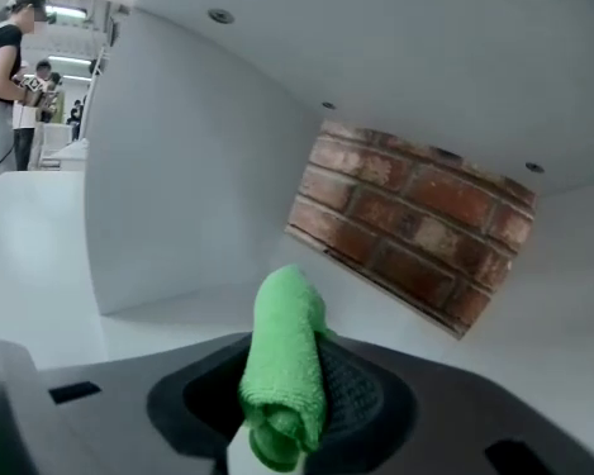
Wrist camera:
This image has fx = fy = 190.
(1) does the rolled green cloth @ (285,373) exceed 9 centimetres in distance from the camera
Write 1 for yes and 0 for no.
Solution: 0
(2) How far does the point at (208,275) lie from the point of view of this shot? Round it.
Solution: 20 centimetres
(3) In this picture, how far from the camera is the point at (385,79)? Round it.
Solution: 10 centimetres
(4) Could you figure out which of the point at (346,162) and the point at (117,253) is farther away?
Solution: The point at (346,162)
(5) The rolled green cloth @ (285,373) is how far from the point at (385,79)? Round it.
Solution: 17 centimetres
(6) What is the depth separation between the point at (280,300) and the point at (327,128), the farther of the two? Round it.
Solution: 21 centimetres
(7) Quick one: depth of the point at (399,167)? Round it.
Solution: 25 centimetres
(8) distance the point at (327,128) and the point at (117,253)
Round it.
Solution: 34 centimetres
